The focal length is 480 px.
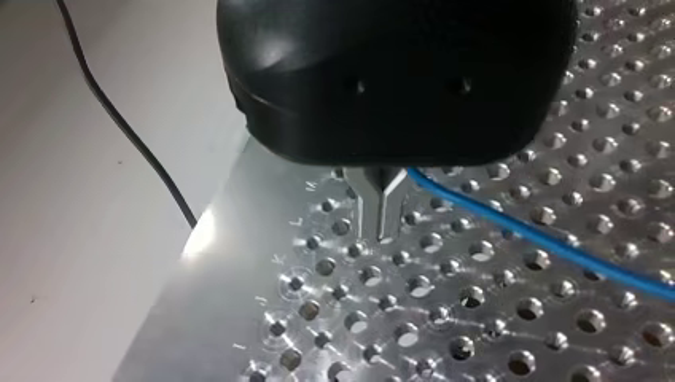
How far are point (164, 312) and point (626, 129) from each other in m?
0.215

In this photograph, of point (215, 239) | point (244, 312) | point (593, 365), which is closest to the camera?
point (593, 365)

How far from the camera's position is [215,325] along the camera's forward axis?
20.2cm

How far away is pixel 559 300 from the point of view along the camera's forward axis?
17.5 cm

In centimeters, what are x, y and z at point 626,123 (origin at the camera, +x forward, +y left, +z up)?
(21.0, -12.3, 3.6)

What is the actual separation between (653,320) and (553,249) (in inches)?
1.54

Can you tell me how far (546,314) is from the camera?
173mm

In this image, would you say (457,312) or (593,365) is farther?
(457,312)

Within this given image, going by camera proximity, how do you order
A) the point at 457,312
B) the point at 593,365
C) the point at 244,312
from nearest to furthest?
1. the point at 593,365
2. the point at 457,312
3. the point at 244,312

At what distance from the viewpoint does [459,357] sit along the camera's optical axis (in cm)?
17.2

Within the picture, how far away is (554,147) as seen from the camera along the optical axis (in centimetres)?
21.2

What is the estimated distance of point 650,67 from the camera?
22.4 cm

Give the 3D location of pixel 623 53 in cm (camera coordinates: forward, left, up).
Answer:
(23.2, -13.4, 7.3)

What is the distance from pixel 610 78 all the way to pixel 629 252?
0.299 feet

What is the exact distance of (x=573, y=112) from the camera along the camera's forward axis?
220 millimetres

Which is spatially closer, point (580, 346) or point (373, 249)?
point (580, 346)

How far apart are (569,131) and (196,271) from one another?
17.8 cm

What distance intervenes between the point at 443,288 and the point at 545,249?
42 mm

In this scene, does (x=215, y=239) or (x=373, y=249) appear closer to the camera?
(x=373, y=249)

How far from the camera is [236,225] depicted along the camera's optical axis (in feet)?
0.755

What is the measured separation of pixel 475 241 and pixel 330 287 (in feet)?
0.203

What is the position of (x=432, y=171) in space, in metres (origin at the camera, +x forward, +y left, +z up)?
(0.220, -0.041, 0.016)

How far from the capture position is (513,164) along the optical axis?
21.2 cm
